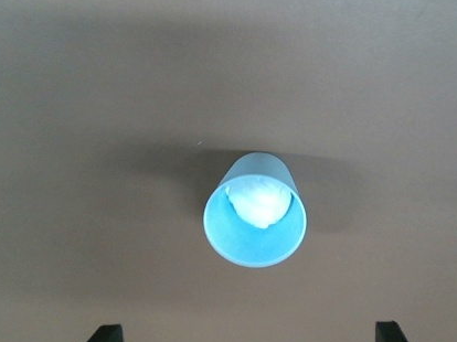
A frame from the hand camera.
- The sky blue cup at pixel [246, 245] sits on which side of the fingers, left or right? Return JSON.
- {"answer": "left"}
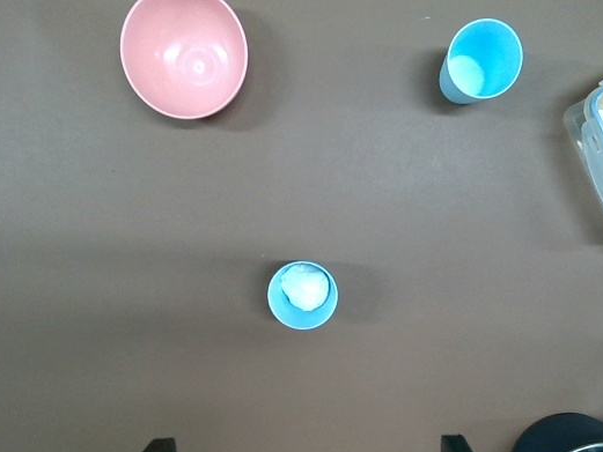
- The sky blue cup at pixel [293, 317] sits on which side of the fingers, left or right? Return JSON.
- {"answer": "left"}
